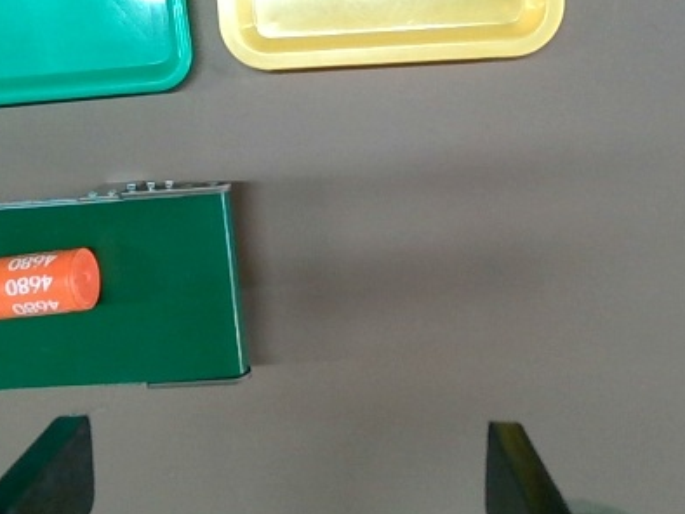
**Is the orange cylinder near x=54, y=282 on the left or right of the gripper as seen in the photo?**
left

**How far ahead, along the approach direction, is the orange cylinder near x=54, y=282 from the gripper fingers?**
32.7 centimetres

